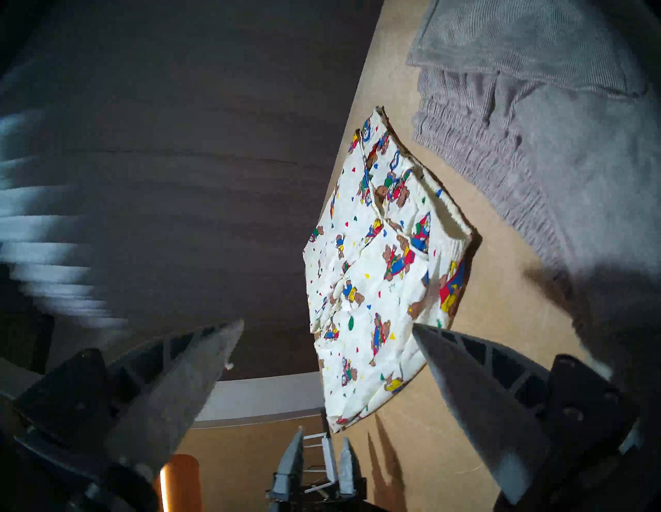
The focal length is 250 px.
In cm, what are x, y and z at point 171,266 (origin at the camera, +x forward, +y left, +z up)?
(141.0, 91.3, -7.3)

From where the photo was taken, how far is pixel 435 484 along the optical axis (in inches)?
8.49

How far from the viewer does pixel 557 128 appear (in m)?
0.107

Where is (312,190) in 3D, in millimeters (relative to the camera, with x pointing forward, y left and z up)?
(1182, 68, 301)

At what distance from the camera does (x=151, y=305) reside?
1.682 meters

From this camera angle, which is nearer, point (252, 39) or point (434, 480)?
point (434, 480)

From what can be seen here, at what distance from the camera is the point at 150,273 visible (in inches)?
56.11

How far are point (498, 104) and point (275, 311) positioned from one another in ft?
6.642

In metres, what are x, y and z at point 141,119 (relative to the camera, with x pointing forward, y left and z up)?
(0.790, 0.669, 0.488)

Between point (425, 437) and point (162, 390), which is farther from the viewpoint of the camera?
point (425, 437)

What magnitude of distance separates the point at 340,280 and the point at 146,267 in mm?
1432

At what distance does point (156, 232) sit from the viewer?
3.936 feet

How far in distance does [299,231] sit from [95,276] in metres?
1.322

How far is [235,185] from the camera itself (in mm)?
1088

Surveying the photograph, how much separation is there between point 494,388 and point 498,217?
0.152 m

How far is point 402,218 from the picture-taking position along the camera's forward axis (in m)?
0.267

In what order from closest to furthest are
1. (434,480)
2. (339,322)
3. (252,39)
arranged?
1. (434,480)
2. (339,322)
3. (252,39)

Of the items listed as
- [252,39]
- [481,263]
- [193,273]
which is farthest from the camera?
[193,273]

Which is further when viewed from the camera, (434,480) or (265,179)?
(265,179)

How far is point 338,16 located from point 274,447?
2458 millimetres

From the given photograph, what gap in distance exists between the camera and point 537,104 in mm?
116

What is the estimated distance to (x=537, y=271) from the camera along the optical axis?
143mm

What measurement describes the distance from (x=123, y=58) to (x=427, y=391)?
44.62 inches
